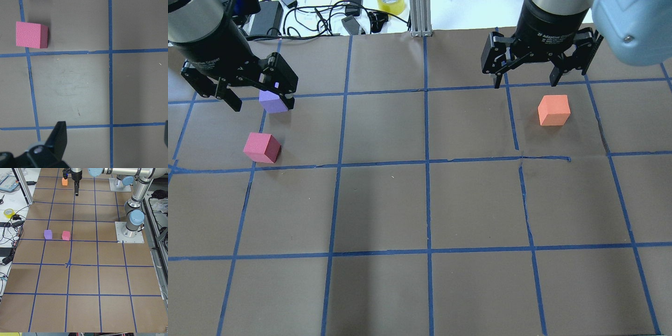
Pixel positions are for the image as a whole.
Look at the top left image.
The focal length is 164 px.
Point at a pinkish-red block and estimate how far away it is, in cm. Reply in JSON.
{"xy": [31, 34], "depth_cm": 40.6}
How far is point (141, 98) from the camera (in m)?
0.52
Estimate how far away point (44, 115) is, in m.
0.53
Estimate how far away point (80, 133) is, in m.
0.55
